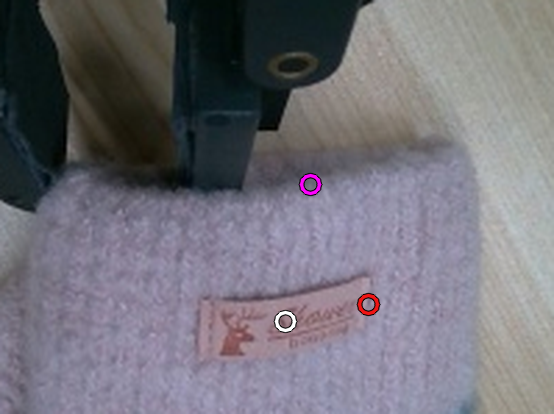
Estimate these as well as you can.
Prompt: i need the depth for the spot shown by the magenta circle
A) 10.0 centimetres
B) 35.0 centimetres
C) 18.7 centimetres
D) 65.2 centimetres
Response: A

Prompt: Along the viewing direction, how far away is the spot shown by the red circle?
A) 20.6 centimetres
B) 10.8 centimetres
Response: B

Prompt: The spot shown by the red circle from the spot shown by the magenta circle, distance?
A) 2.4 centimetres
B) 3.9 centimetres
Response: A

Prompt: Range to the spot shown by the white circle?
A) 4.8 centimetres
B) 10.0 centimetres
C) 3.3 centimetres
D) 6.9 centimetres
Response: B

